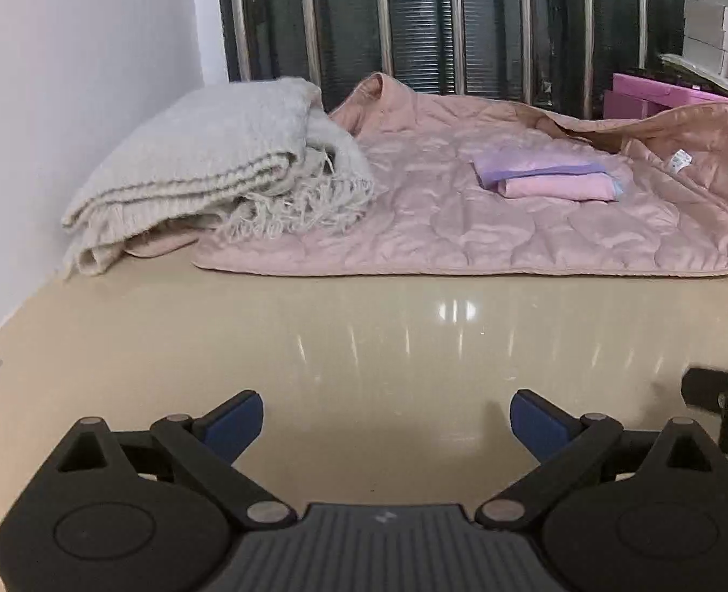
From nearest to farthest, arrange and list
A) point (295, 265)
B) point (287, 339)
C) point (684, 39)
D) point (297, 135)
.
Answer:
1. point (287, 339)
2. point (295, 265)
3. point (297, 135)
4. point (684, 39)

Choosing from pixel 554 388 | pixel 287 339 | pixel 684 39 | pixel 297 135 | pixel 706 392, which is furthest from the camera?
pixel 684 39

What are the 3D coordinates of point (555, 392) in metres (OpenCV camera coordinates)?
(0.091, 0.046, 0.174)

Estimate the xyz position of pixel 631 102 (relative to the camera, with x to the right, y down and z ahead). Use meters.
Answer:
(0.472, -0.346, 0.541)

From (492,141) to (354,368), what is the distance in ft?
1.566

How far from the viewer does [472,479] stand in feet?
0.470

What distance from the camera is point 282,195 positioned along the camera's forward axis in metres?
0.342

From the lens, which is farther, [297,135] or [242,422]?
[297,135]

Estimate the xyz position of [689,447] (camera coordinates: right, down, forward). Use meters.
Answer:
(0.072, 0.034, 0.063)

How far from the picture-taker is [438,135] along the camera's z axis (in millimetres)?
595

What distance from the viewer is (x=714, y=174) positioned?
0.367 meters

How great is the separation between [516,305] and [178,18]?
2.597ft

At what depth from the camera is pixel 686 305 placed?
210 millimetres

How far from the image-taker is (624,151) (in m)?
0.480

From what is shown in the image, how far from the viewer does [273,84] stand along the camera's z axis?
432 mm

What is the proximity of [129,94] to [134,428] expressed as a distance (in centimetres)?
54.6

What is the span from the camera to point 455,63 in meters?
0.633

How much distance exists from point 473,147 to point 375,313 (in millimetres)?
388

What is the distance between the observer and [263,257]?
0.996 ft

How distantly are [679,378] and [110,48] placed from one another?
72.1 cm

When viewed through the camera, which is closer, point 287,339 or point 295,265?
point 287,339

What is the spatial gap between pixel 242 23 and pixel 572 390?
2.512 ft

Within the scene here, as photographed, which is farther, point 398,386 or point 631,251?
point 631,251
